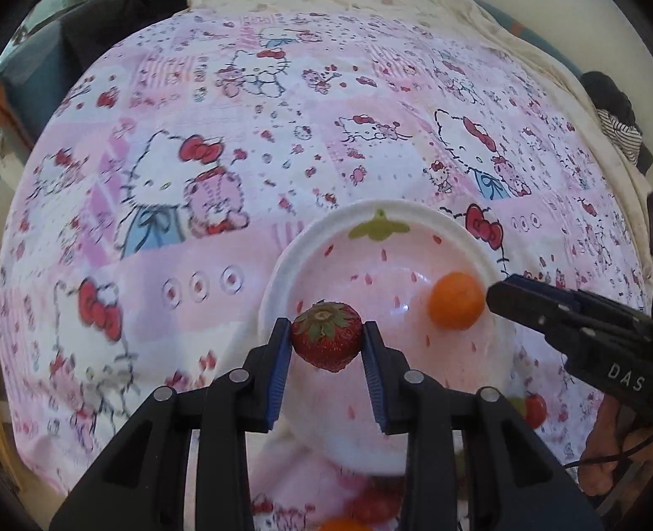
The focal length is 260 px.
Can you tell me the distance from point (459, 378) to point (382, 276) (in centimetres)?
10.7

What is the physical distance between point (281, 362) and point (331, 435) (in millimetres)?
82

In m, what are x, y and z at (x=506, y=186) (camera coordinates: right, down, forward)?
(0.208, -0.090, 0.236)

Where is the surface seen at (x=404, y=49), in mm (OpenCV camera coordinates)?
(137, -377, 318)

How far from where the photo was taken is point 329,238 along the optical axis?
0.180m

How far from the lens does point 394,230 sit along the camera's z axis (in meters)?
0.198

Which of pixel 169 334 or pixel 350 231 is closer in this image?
pixel 169 334

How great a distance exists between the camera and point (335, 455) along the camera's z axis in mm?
123

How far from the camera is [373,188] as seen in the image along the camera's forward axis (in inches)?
7.93

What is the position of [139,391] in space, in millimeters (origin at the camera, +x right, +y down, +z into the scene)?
(-129, 88, 128)

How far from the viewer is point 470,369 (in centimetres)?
17.6

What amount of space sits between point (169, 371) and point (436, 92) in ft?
1.419

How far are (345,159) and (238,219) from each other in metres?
0.105

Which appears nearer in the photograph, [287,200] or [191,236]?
[191,236]

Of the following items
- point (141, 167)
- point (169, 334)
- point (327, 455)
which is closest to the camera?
point (327, 455)

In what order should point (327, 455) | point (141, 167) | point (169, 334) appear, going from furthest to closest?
point (141, 167) → point (169, 334) → point (327, 455)

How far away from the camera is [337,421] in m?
0.146

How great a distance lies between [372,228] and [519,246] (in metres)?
0.163

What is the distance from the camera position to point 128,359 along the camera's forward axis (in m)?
0.125

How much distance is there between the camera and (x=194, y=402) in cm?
6.7

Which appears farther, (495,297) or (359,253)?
(359,253)

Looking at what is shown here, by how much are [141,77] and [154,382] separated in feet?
1.090

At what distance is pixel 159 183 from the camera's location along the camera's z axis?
0.171m
